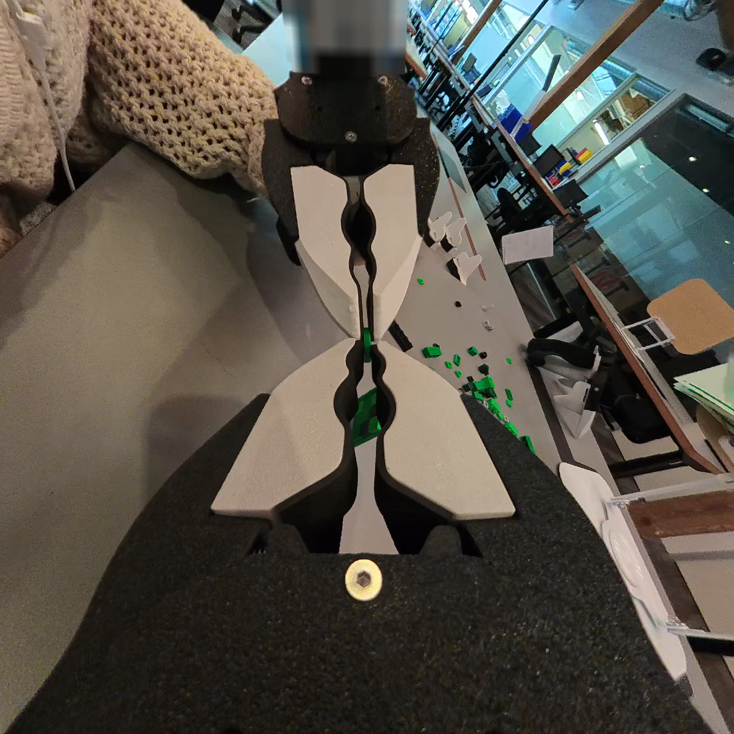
> If I'm looking through this camera, how far away is the point at column 109, row 443? Use a full sentence.
The range from the camera to the point at column 109, row 443 is 14 cm.
> What's the camera's distance to the point at column 591, row 6? Use a full sentence.
Looking through the camera, the point at column 591, row 6 is about 444 cm away.
> Does the camera see the point at column 8, row 187 from a shorter distance than the point at column 537, row 382? Write 1 for yes and 0 for no.
1
> How much depth separates the point at column 455, row 504 from the point at column 424, row 221? Use a full sentence.
Relative to the point at column 455, row 504, the point at column 424, row 221 is further back by 9 cm.
> How far back from the lens is the point at column 573, row 355? Use a full sentence.
The point at column 573, row 355 sits 50 cm from the camera.
